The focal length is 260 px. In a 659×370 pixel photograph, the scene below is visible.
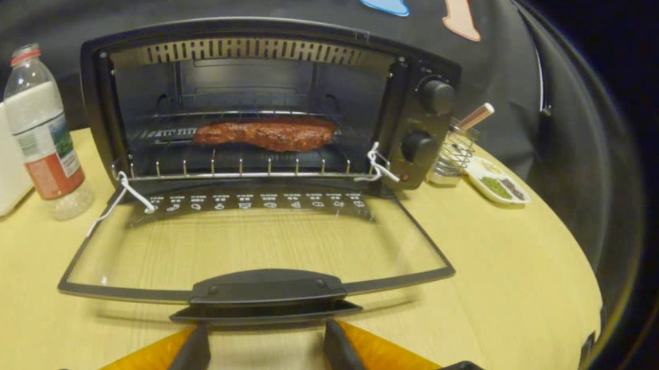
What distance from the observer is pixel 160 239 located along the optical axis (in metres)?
0.185

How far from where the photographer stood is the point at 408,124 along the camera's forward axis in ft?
0.817

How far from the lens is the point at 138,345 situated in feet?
0.325

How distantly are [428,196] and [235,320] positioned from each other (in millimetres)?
314

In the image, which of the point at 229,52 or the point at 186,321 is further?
the point at 229,52

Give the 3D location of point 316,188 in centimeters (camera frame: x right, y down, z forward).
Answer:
(-1.4, 0.4, 28.3)

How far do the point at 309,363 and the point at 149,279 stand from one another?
0.141 m

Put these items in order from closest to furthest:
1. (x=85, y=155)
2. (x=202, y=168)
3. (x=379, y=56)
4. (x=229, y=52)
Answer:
(x=229, y=52)
(x=379, y=56)
(x=202, y=168)
(x=85, y=155)

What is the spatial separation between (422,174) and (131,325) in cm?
33.6

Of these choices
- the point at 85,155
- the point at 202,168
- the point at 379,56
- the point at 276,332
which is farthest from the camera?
the point at 85,155

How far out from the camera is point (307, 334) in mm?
146

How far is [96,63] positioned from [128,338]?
0.821 feet

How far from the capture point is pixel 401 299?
0.623 feet

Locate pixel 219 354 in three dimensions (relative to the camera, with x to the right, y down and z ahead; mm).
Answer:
(-62, 121, 116)

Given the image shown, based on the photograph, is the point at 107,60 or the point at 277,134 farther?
the point at 277,134

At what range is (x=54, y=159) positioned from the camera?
0.452 ft

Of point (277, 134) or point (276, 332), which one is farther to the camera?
point (277, 134)

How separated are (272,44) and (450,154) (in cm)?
32.7

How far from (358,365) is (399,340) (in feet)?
0.295

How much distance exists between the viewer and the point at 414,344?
0.153 metres

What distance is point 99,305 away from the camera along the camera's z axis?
0.364 ft

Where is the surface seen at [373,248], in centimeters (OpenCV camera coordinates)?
(4.3, 6.5, 23.1)

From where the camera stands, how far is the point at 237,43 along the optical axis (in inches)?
6.41
